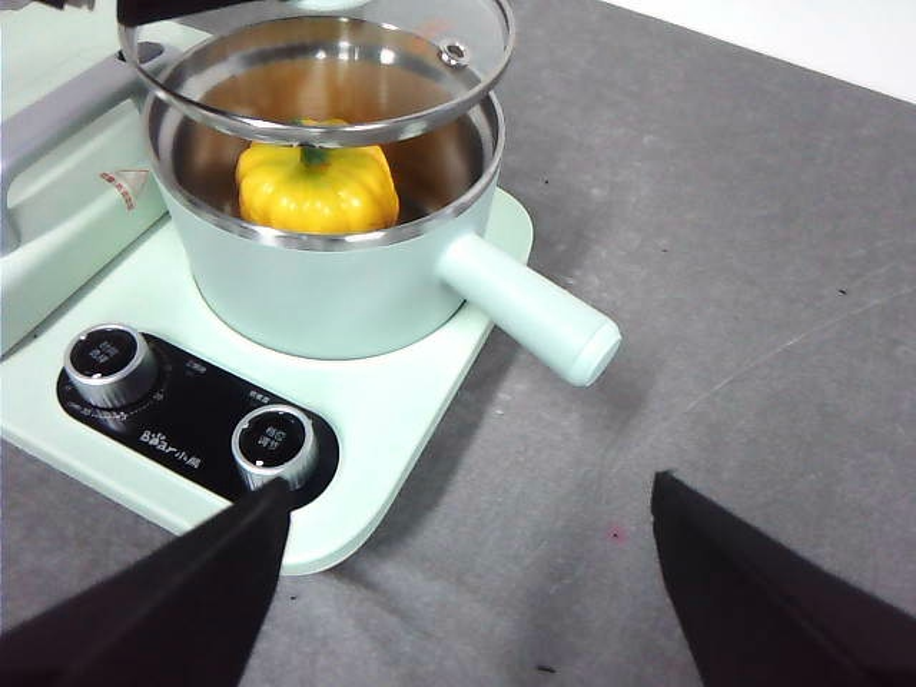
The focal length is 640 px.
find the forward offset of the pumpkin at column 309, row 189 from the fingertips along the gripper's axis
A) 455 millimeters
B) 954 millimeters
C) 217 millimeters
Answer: C
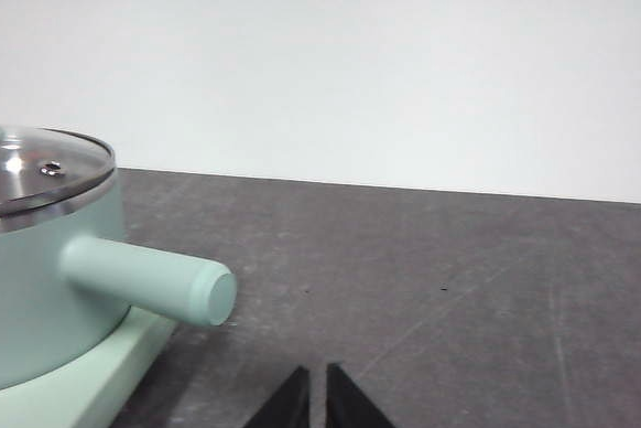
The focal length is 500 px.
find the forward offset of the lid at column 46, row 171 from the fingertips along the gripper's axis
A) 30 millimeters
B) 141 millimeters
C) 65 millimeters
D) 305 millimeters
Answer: B
